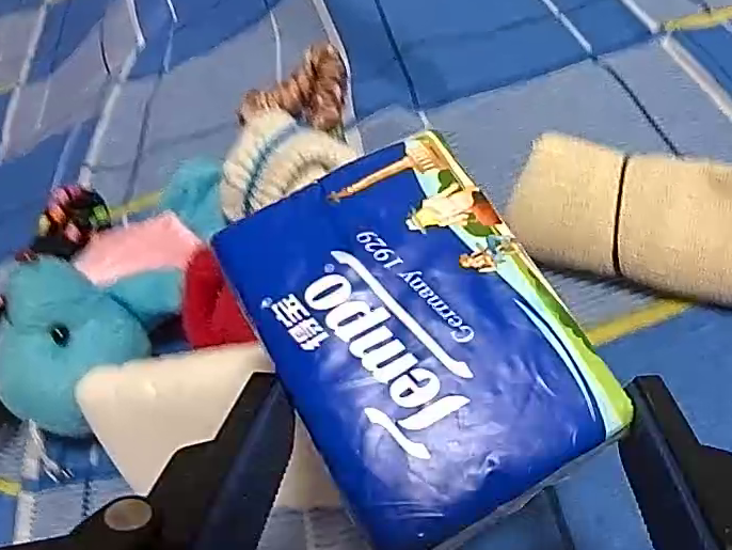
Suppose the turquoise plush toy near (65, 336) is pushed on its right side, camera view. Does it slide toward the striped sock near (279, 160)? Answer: No.
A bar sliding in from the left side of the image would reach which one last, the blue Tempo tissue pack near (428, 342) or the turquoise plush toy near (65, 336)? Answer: The blue Tempo tissue pack.
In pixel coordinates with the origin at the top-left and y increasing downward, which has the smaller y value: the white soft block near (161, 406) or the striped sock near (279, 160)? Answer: The striped sock.
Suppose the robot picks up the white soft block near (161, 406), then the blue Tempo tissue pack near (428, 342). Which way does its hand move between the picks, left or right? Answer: Right.
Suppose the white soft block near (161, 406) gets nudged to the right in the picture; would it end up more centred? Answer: Yes.
